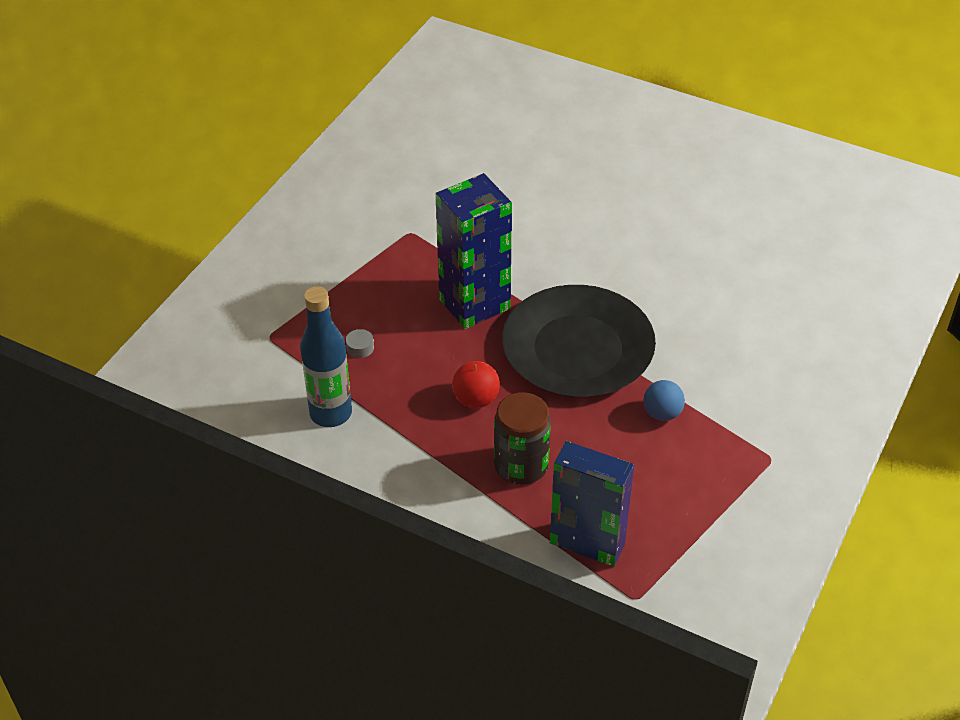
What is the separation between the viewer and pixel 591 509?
71.04 inches

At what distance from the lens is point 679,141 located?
8.024 feet

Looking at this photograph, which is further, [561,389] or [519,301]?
[519,301]

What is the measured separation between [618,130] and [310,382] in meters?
0.79

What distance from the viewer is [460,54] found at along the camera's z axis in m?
2.61

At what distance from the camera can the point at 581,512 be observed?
1.82 meters

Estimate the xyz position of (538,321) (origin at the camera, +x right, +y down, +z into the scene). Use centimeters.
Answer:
(8.6, -5.7, 215.3)

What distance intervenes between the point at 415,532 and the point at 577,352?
2.761 ft

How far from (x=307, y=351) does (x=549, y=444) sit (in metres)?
0.34

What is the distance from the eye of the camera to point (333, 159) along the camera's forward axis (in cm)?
241.9

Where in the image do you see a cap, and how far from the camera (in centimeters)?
(359, 343), 211.0 centimeters

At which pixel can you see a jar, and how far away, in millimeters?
(522,438), 1889 millimeters

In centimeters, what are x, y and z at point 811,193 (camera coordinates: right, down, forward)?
(53.4, -26.8, 235.6)

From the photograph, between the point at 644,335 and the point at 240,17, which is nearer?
the point at 644,335

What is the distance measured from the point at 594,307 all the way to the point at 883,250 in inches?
18.66

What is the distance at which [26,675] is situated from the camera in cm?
211.3

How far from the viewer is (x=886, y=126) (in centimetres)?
363.6

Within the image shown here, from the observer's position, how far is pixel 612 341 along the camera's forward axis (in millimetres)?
2131

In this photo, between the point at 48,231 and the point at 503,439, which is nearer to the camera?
the point at 503,439
